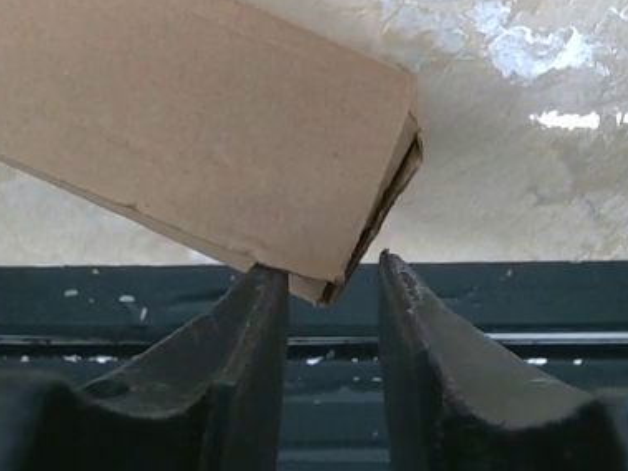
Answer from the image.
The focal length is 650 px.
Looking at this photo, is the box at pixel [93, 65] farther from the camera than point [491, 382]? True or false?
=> true
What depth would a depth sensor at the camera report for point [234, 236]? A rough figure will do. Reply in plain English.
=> The estimated depth of point [234, 236] from the camera is 14cm.
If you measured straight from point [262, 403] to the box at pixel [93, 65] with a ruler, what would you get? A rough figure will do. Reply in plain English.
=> Point [262, 403] and the box at pixel [93, 65] sit about 8cm from each other.
